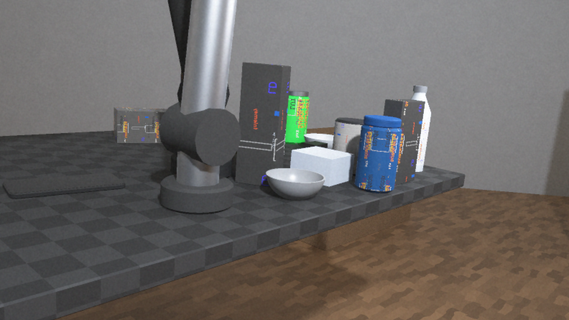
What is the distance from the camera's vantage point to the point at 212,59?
0.636m

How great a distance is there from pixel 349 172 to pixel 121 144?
52.3cm

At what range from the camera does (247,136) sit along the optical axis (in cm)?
81.6

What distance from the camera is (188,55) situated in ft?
2.116

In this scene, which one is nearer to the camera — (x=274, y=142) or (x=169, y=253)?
(x=169, y=253)

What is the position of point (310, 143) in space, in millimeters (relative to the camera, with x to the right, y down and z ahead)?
(58, -37, 1074)

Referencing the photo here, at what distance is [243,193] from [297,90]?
1.759ft

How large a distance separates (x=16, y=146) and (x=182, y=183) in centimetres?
50.8

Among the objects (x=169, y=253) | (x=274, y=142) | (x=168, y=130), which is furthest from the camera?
(x=274, y=142)

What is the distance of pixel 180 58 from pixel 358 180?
14.83 inches

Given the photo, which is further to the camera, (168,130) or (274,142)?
(274,142)

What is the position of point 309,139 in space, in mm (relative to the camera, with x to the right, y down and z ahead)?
(61, -50, 1172)

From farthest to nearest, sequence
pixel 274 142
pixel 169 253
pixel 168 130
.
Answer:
pixel 274 142, pixel 168 130, pixel 169 253

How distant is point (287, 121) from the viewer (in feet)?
4.112

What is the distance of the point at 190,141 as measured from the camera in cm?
63.1

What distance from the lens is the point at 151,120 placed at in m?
1.112

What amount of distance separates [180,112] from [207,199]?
0.126 m

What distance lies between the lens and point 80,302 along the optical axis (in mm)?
446

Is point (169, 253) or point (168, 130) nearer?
point (169, 253)

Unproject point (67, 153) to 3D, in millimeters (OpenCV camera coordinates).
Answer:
(-429, -13, 951)

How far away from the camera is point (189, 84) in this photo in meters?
0.645

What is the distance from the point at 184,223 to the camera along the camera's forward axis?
61.8 centimetres

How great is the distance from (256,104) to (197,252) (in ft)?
1.096
